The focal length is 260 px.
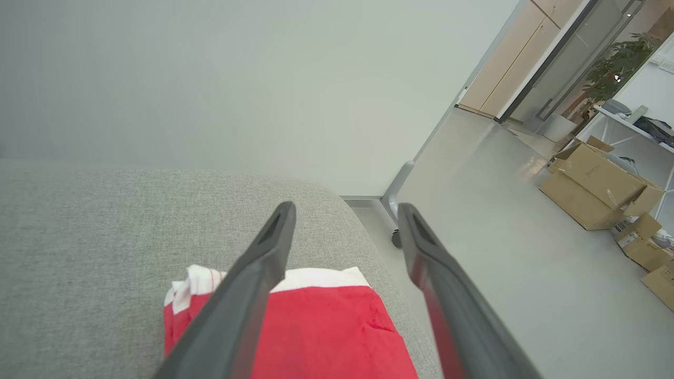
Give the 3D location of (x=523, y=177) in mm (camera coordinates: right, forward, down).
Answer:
(1595, 2194, -94)

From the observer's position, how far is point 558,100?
11.462ft

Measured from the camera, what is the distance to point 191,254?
205 millimetres

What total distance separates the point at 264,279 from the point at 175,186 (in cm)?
22.3

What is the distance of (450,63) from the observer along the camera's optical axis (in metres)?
0.619

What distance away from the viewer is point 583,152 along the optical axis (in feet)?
5.828

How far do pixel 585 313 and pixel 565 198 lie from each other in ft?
3.557

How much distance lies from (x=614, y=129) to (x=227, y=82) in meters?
3.192

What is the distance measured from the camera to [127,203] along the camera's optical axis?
0.215m

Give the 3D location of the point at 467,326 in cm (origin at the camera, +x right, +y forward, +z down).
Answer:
(3.1, 6.1, 3.3)

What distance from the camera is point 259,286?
7.3 centimetres

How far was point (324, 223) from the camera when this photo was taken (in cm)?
30.6

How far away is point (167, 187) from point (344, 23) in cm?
41.9

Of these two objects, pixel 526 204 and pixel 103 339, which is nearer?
pixel 103 339

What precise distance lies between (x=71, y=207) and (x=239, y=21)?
36.5 cm

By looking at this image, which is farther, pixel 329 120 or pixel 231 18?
pixel 329 120

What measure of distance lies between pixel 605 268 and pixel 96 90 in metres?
2.398

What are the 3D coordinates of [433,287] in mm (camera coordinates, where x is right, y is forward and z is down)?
(28, 74, 29)

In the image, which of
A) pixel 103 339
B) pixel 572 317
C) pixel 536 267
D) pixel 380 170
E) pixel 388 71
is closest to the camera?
pixel 103 339

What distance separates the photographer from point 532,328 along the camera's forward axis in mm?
917

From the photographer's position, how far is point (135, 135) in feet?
1.551

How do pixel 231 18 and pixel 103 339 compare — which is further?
pixel 231 18

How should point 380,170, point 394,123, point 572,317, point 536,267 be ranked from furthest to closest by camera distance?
1. point 536,267
2. point 572,317
3. point 380,170
4. point 394,123
